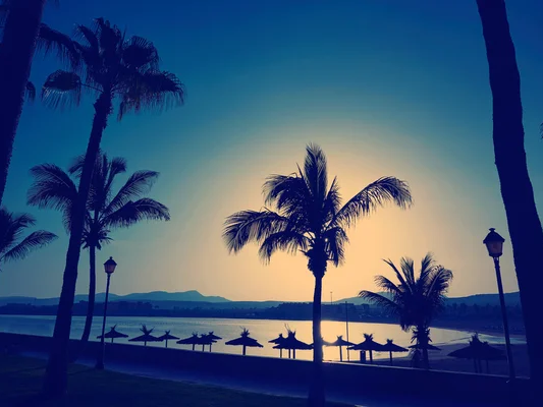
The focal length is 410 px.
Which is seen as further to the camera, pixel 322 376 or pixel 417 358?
pixel 417 358

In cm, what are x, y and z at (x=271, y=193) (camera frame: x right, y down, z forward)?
(0, -31, 1289)

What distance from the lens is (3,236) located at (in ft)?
83.6

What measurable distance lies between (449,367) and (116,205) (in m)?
32.6

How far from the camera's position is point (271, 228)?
13.2 meters

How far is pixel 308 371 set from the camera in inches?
585

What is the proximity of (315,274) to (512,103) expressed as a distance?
25.9 ft

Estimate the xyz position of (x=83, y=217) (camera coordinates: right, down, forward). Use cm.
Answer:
(-550, 40, 1185)

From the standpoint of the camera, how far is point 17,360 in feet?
61.5

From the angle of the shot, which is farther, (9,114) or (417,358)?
(417,358)

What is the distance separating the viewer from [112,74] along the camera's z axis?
12836 millimetres

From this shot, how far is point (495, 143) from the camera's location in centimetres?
558

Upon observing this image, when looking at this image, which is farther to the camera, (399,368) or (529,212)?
(399,368)

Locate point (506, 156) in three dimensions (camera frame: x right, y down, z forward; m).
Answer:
(3.11, -0.62, 5.39)

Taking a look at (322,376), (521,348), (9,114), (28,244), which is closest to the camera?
(9,114)

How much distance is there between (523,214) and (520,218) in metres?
0.06

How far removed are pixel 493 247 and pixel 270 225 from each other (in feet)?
21.9

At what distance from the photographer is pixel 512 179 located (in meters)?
5.27

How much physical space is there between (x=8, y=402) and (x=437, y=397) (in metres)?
11.7

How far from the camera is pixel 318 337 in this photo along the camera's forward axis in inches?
478

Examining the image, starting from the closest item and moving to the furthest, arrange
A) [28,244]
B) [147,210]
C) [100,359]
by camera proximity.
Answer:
1. [100,359]
2. [147,210]
3. [28,244]

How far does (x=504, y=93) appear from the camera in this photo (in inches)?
223

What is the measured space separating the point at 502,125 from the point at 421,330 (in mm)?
17348
